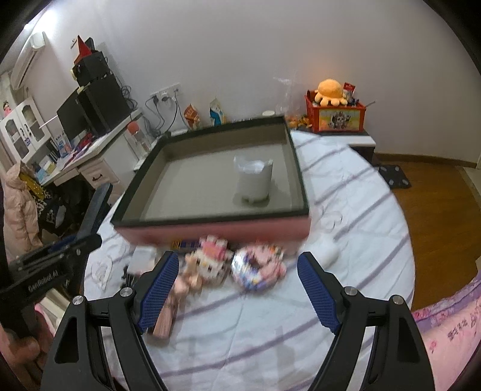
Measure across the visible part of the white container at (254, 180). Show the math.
Real size ≈ 4.4 cm
Opposite edges: (238, 179), (270, 182)
Size in the image = √((270 − 238)² + (182 − 179)²) = 32 px
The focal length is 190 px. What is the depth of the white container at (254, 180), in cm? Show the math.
Depth = focal length × real size / size in the image = 190 × 4.4 / 32 = 26.1 cm
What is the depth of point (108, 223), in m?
0.328
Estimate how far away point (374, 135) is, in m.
1.029
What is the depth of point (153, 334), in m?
0.162
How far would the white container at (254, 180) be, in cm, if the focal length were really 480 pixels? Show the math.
Depth = focal length × real size / size in the image = 480 × 4.4 / 32 = 66.0 cm
